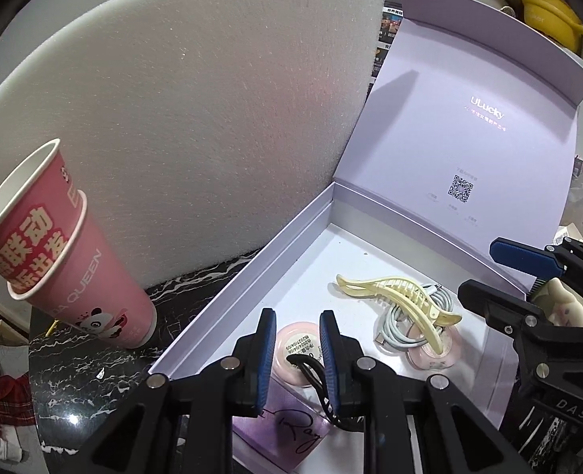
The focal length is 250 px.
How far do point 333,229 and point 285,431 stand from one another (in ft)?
0.656

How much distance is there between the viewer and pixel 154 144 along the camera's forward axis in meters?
0.137

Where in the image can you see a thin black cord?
(312, 376)

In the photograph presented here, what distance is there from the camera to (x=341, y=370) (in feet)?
0.242

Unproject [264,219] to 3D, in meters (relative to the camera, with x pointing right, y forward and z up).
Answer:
(-0.026, 0.228, 0.017)

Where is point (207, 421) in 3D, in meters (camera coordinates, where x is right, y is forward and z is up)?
(-0.022, 0.047, -0.047)

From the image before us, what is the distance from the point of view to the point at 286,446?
12.0cm

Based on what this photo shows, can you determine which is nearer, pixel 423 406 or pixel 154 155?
pixel 423 406

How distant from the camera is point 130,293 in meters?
0.157

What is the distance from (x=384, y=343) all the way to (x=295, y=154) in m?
0.176

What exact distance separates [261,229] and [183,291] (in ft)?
0.326

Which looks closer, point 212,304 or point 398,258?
point 212,304

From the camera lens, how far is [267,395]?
144 millimetres

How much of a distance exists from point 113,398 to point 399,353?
267 mm

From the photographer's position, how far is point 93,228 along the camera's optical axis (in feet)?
0.383

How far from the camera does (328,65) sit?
152 millimetres

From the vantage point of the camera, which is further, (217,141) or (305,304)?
(305,304)

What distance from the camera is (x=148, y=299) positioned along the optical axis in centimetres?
19.6
